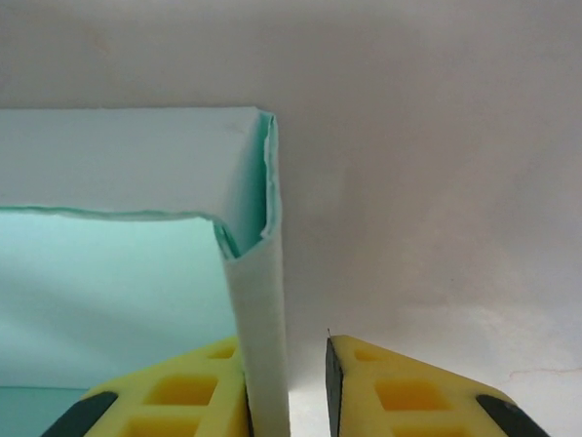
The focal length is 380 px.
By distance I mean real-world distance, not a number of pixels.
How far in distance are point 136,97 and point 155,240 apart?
0.034 m

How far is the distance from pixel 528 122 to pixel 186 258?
3.17 inches

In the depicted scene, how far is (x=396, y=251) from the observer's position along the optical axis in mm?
95

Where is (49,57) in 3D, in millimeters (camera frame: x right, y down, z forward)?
(-46, -31, 72)

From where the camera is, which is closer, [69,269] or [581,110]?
[581,110]

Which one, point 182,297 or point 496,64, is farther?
point 182,297

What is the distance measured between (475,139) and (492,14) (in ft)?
0.075

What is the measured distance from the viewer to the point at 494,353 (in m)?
0.116

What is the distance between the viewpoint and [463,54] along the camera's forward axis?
0.068 meters

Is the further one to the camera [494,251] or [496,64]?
[494,251]

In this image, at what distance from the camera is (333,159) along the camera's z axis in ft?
0.267

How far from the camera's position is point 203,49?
0.070 meters

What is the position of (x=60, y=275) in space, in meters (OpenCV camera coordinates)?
(-0.060, 0.015, 0.100)

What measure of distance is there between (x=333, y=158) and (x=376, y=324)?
0.179 ft

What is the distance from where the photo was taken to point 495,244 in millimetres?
92

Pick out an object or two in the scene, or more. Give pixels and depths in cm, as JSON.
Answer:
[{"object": "paper box", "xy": [107, 167], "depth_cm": 5.7}]

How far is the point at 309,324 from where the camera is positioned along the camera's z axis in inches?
4.41

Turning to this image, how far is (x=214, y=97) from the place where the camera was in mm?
75
